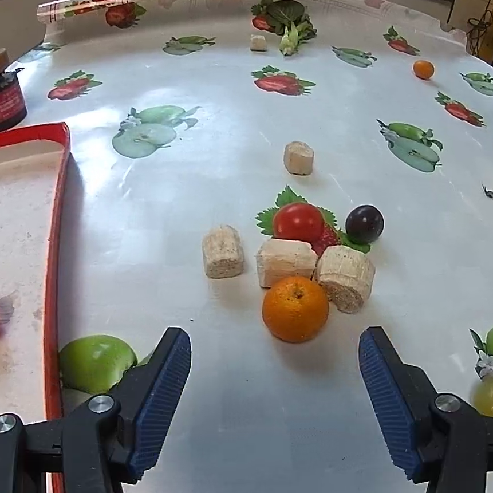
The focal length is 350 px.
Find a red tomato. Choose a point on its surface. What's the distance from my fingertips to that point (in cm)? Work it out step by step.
Where the fingertips would meet: at (273, 335), depth ≈ 13.1 cm
Red tomato: at (296, 220), depth ≈ 22.2 cm
Ahead = object depth - fingertip depth = 22.2 - 13.1 = 9.1 cm
Right of the fingertips ≈ 1.4 cm
Down from the fingertips ≈ -4.9 cm
Distance = √(ahead² + right² + down²) = √(9.1² + 1.4² + (-4.9)²) = 10.4 cm
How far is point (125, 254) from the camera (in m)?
0.22
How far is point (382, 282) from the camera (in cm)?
22.8
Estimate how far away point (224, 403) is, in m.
0.17
